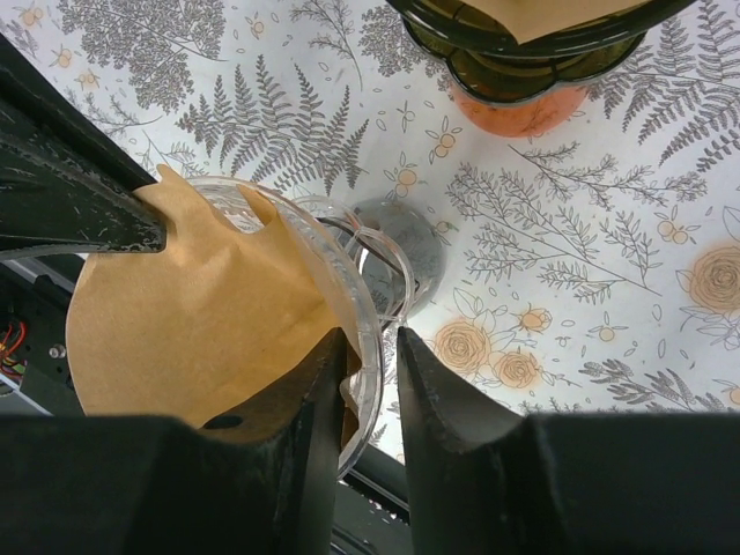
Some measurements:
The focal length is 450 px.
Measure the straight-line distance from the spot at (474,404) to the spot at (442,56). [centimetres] 14.3 cm
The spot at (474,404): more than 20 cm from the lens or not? no
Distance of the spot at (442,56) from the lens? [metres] 0.174 m
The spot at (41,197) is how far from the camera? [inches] 4.4 in
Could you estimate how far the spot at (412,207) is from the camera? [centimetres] 32.2 cm
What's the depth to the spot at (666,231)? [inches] 11.2 in
